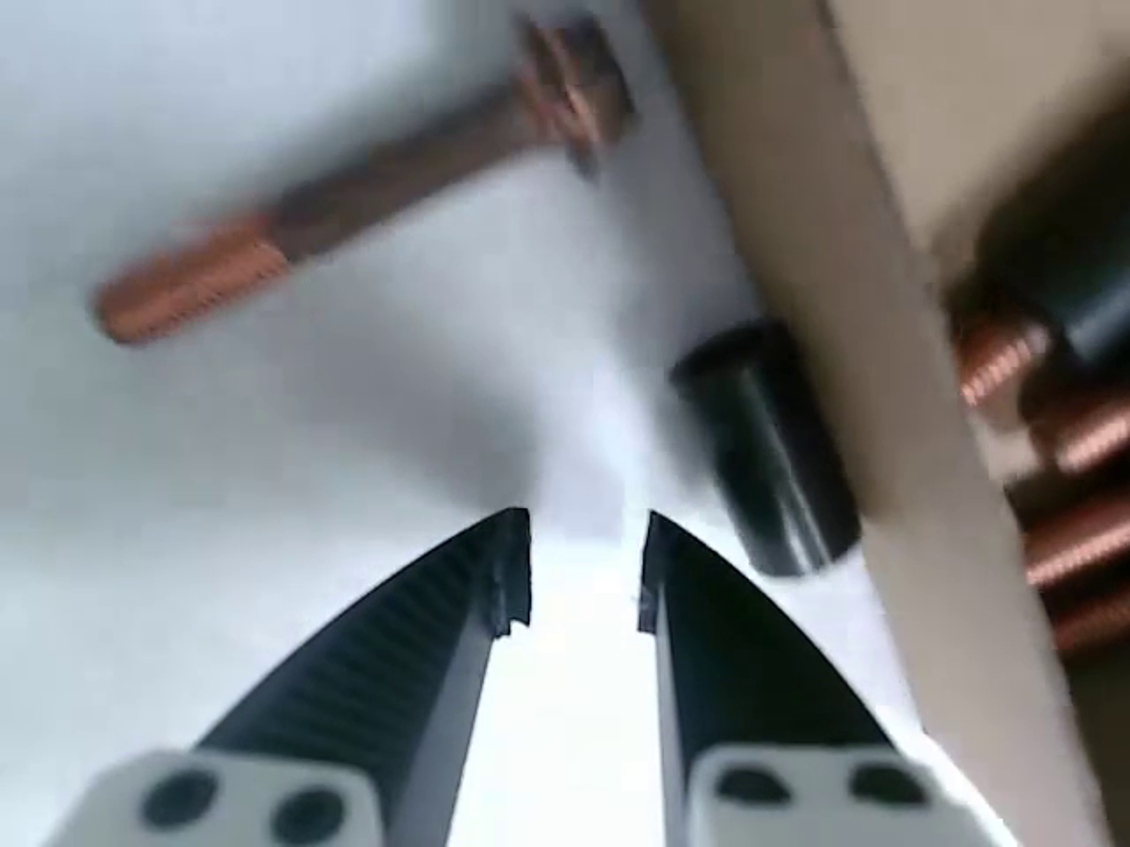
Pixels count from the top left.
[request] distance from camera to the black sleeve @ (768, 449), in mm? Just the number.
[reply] 114
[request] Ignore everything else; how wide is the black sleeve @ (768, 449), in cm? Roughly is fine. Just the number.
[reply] 2
